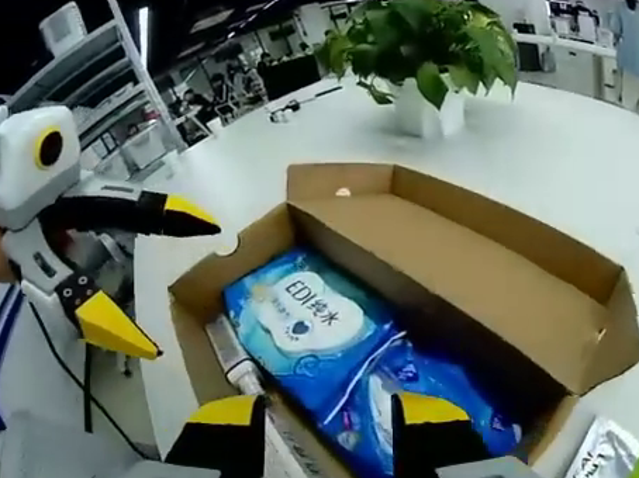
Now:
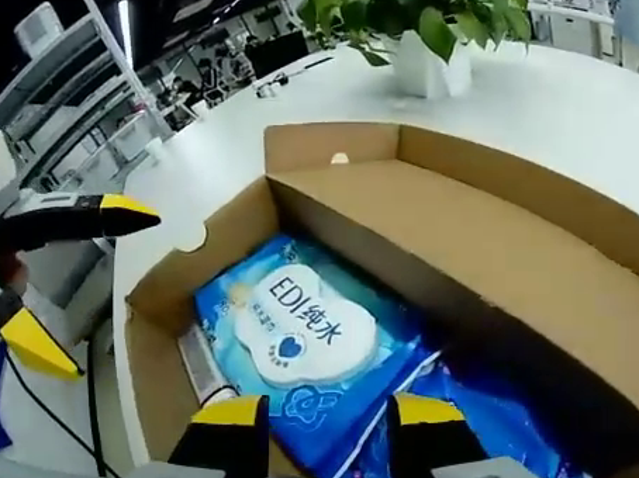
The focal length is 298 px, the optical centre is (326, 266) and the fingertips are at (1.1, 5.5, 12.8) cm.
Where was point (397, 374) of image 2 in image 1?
[375, 344]
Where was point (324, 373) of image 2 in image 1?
[325, 345]
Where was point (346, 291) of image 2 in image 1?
[343, 291]
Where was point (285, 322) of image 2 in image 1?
[297, 311]
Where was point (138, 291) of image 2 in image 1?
[180, 283]
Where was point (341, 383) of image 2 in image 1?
[336, 352]
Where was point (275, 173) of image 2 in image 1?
[294, 201]
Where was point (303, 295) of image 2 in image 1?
[311, 293]
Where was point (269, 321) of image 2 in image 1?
[285, 310]
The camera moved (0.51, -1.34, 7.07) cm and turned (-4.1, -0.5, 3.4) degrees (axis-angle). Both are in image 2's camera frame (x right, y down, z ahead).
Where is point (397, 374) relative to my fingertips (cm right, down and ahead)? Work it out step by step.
Same point in image 1: (375, 344)
Lens distortion: too large to triangulate
Depth ≈ 13.4 cm
Right of the camera ≈ 3.4 cm
Down from the camera ≈ 5.2 cm
From the fingertips = (right, down, depth) − fingertips = (3.4, 5.2, 13.4) − (1.1, 5.5, 12.8) = (2.3, -0.3, 0.6) cm
Between the fingers? maybe
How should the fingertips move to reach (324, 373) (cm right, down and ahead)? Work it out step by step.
Same point in image 1: (325, 345)
Lens distortion: small
With the camera's turn undone = (325, 345) rotated by (4.1, 0.5, -3.4) degrees = (332, 322)
Shift in y = 322 − 373 = -51 px
Pixels from centre = 322 − 266 = 56 px
Depth = (focal length × move down − pixels from centre × move ahead) ÷ shift = (298 × (-1.34) − 56 × 7.07) ÷ (-51) = (-399.32 − 395.92) ÷ (-51) = -795.24 ÷ (-51) = 15.6 cm
Right of the camera ≈ -0.1 cm
Down from the camera ≈ 5.9 cm
From the fingertips = (right, down, depth) − fingertips = (-0.1, 5.9, 15.6) − (1.1, 5.5, 12.8) = (-1.2, 0.4, 2.8) cm
Between the fingers? no
